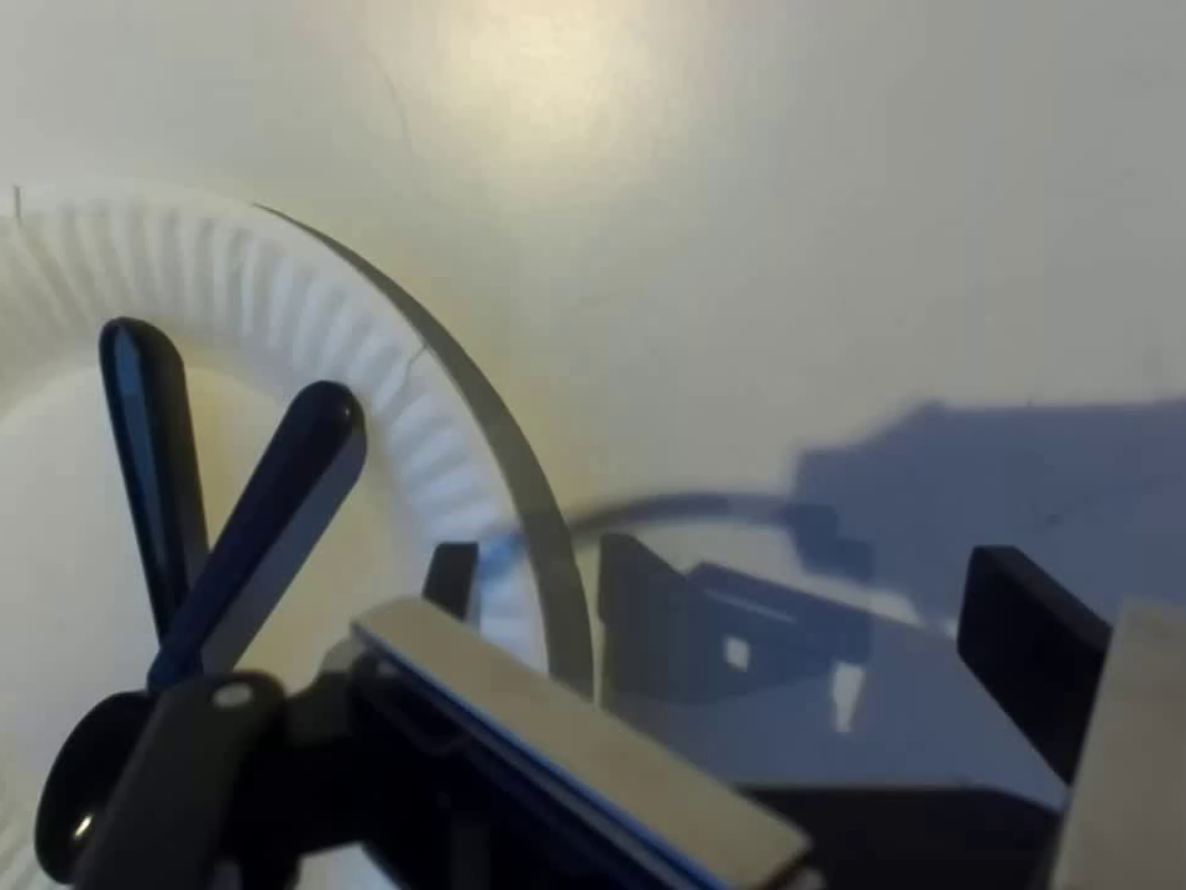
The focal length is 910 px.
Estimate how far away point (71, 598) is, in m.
0.252
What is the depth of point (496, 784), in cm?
8.8
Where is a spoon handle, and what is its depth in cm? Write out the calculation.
Pixel: (140, 360)
Opposite edges: (133, 319), (184, 598)
Span in pixels = √((184 - 133)² + (598 - 319)²) = 284 px
True span ≈ 7.1 cm
Distance = focal length × true span / span in pixels = 910 × 7.1 / 284 = 22.8 cm
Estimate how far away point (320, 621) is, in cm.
23.4
